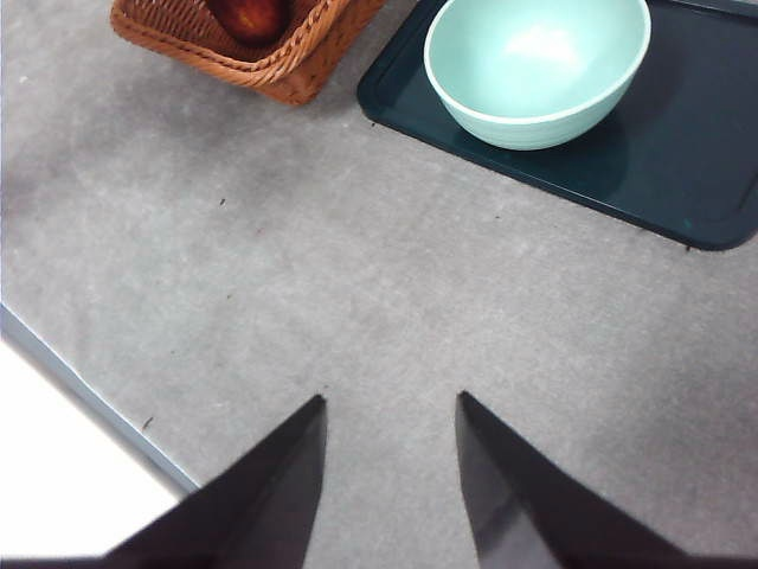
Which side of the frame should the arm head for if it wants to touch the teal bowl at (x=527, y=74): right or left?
right
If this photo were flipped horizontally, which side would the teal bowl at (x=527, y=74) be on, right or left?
left
